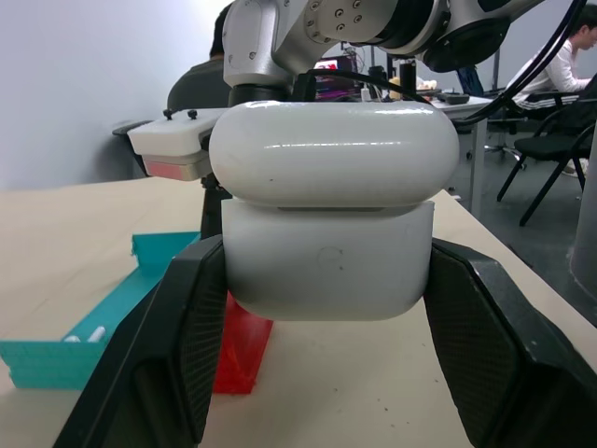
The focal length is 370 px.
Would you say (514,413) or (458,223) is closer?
(514,413)

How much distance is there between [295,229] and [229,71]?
0.211 m

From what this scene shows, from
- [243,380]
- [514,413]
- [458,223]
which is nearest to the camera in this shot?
[514,413]

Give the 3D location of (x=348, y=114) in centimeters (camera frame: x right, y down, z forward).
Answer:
(1.1, -2.4, 7.8)

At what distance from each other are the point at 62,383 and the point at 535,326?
10.68 inches

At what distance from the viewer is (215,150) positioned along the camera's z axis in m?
0.079

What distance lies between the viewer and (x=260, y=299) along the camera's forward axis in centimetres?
8.8

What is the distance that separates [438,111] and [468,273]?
0.120 ft

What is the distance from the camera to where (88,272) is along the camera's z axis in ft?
1.273

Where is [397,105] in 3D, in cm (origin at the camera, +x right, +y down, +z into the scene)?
(2.3, -2.7, 8.1)

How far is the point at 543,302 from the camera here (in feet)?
0.875

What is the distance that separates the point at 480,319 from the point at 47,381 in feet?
0.888

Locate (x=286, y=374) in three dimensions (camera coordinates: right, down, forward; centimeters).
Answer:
(-0.6, 9.0, 22.0)

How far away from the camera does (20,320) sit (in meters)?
0.315

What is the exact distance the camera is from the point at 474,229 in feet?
1.328

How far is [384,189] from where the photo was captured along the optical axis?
0.075 meters

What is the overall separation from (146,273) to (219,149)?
12.85 inches

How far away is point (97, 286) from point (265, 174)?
0.348 m

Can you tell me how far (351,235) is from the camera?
0.266 feet

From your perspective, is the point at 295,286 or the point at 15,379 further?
the point at 15,379

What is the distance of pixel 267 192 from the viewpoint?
0.077 m

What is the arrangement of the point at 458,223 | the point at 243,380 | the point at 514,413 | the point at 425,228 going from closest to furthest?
1. the point at 514,413
2. the point at 425,228
3. the point at 243,380
4. the point at 458,223

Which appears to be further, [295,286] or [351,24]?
[351,24]
